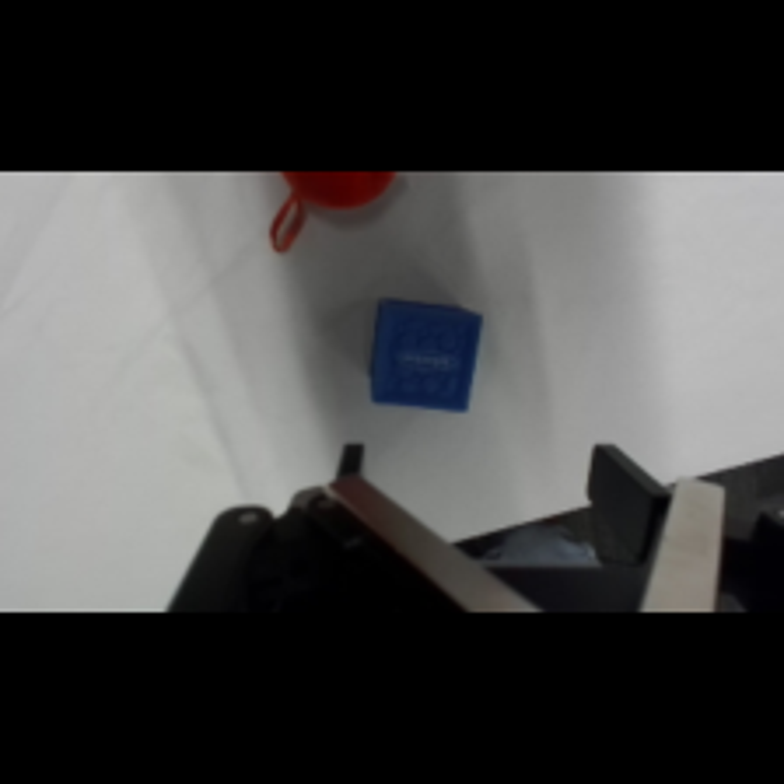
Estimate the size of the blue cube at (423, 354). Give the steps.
True size ≈ 5.6 cm
Opposite edges: (418, 408), (429, 307)
Apparent size = √((429 - 418)² + (408 - 307)²) = 102 px
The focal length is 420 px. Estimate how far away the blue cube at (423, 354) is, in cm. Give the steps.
Depth = focal length × true size / apparent size = 420 × 5.6 / 102 = 23.1 cm
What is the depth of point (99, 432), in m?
0.28
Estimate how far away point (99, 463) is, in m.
0.29
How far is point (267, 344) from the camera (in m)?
0.27
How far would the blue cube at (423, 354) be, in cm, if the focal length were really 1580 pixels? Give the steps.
Depth = focal length × true size / apparent size = 1580 × 5.6 / 102 = 86.7 cm
